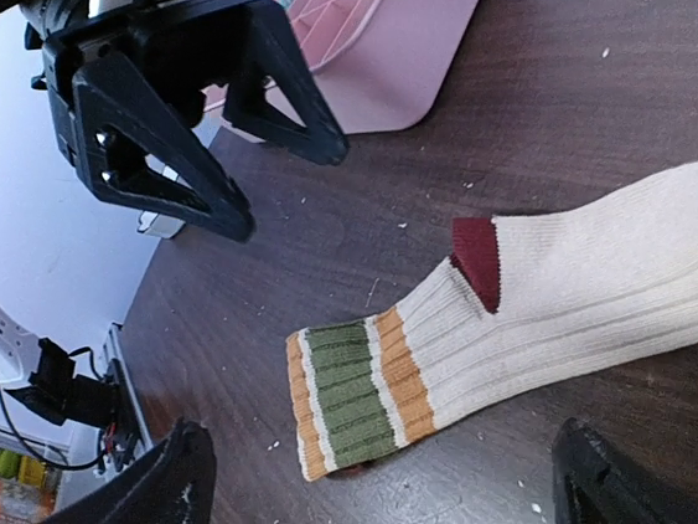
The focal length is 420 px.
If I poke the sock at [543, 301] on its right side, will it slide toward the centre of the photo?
yes
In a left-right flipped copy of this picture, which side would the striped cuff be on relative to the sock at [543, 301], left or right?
right
